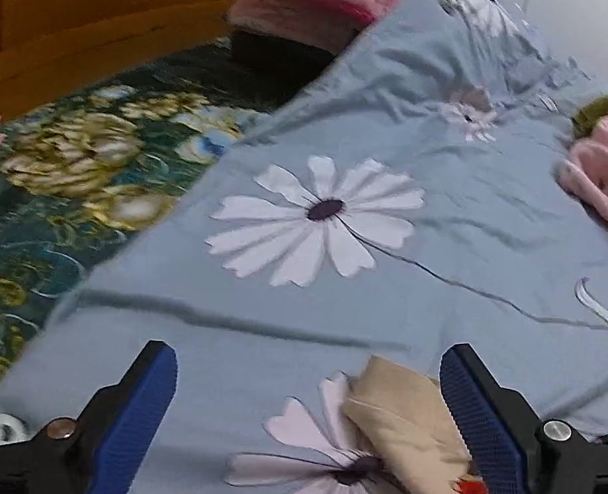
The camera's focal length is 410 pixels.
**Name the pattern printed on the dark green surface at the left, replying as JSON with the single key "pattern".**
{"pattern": "floral"}

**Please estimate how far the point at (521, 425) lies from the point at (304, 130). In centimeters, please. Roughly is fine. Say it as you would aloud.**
Forty-five centimetres.

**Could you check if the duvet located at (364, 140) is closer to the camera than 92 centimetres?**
Yes.

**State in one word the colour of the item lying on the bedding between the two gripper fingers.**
Beige

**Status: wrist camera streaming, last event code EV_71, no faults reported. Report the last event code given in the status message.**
EV_71

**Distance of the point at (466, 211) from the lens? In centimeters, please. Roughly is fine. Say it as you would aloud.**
Forty-three centimetres.

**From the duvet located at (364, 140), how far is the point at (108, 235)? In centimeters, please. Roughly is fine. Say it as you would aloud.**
Thirty-three centimetres.

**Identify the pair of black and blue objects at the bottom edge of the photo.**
gripper fingers

